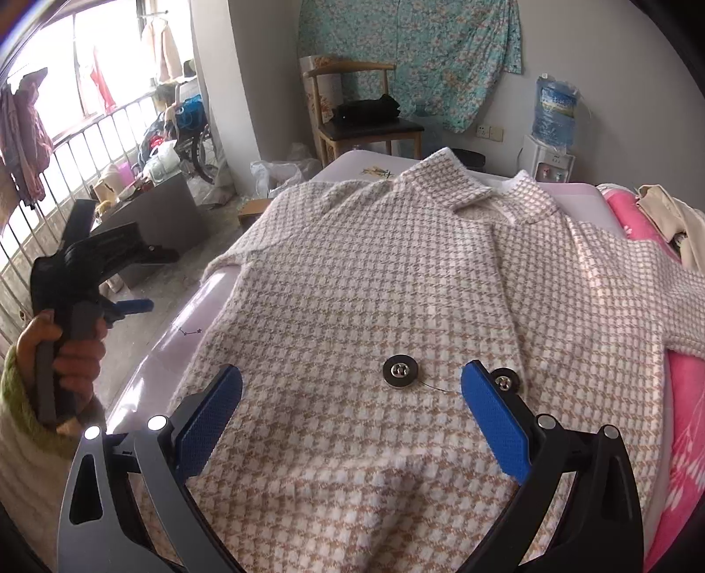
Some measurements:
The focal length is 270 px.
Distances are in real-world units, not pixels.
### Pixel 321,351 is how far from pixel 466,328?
I get 12.1 cm.

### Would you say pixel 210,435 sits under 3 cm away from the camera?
no

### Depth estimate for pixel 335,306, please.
24.9 cm from the camera.

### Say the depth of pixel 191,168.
Its depth is about 152.9 cm.

